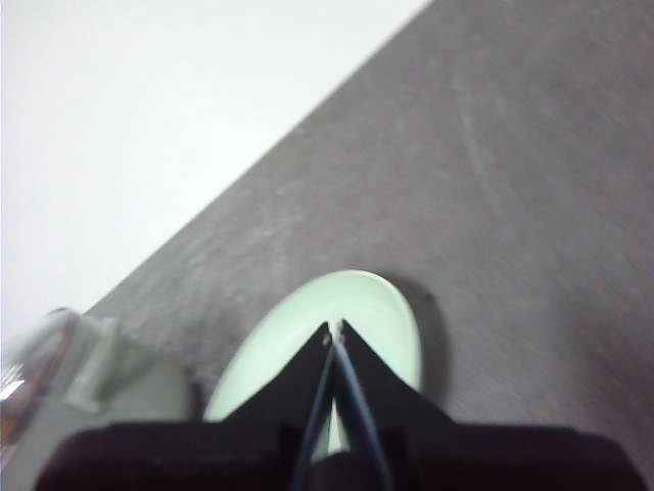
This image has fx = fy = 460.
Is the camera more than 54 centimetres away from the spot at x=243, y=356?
no
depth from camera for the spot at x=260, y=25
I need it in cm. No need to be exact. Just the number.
69
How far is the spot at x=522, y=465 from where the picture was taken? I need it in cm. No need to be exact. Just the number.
5
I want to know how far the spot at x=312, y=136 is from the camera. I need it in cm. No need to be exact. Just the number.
69
